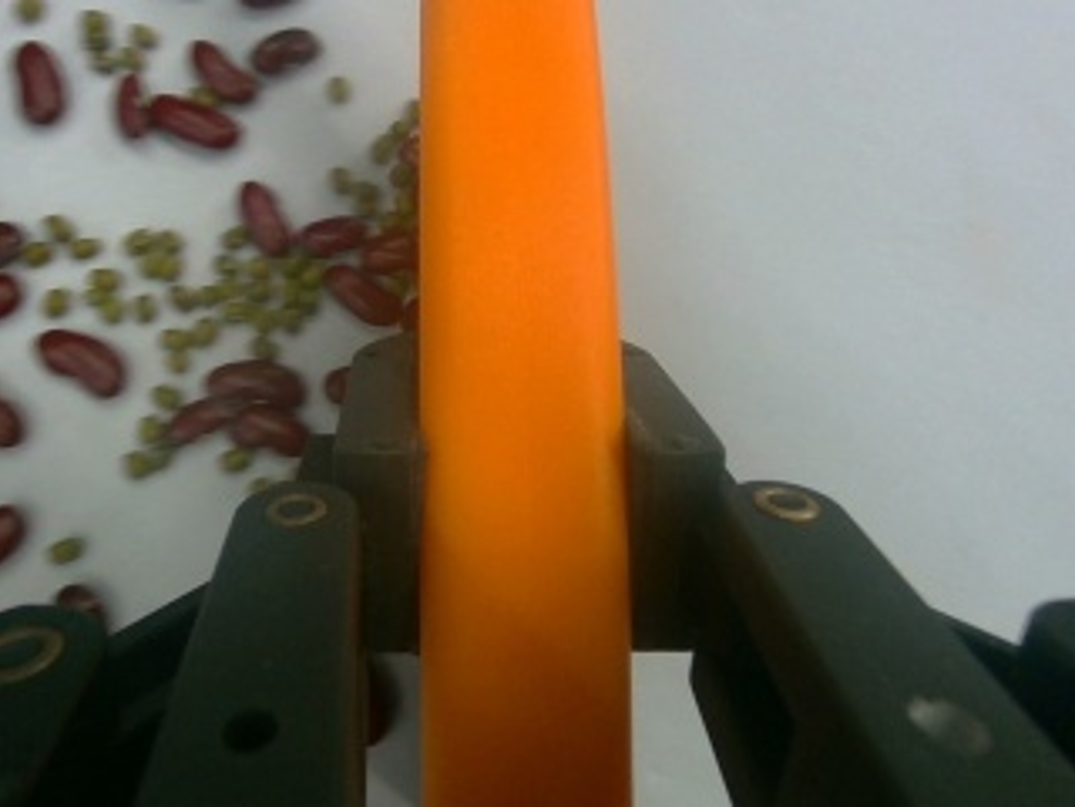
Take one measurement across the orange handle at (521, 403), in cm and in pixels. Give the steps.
Real size ≈ 2.0 cm
Endpoints: (421, 403), (619, 403)
Size in the image = 619 − 421 = 198 px
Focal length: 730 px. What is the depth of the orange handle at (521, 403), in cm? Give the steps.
Depth = focal length × real size ÷ size in the image = 730 × 2.0 ÷ 198 = 7.4 cm
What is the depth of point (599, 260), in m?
0.076
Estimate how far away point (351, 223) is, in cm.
14.4
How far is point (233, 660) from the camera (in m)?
0.053
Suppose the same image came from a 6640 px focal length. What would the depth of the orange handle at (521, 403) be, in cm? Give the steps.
Depth = focal length × real size ÷ size in the image = 6640 × 2.0 ÷ 198 = 67.1 cm
